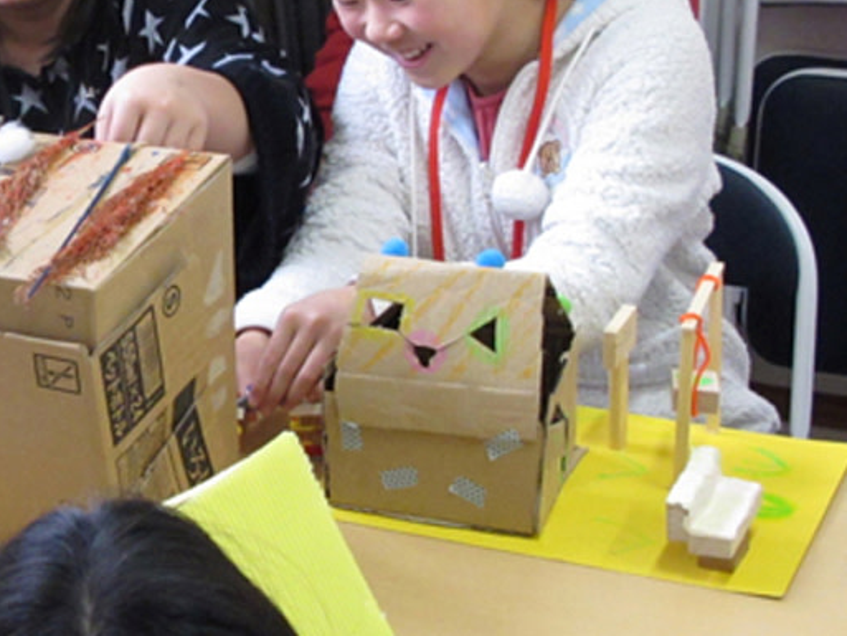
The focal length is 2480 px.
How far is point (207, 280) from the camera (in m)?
2.007
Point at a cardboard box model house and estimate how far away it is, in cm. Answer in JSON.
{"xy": [38, 357], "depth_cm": 187.4}
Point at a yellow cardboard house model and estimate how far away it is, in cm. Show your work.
Pixel: (451, 395)
Edges: (448, 263), (454, 521)
Span in pixels = √((454 - 448)² + (521 - 263)²) = 258 px
True span ≈ 21.1 cm
Depth = focal length · true span / span in pixels = 2480 · 21.1 / 258 = 202.8 cm
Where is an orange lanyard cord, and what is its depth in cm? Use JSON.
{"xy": [527, 137], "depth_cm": 246.7}
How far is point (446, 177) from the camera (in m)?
2.545
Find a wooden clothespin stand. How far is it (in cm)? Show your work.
Pixel: (619, 369)
Edges: (616, 450), (623, 304)
Span in pixels = √((623 - 616)² + (450 - 304)²) = 146 px
True span ≈ 12.3 cm
Depth = focal length · true span / span in pixels = 2480 · 12.3 / 146 = 208.9 cm
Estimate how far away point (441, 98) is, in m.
2.533
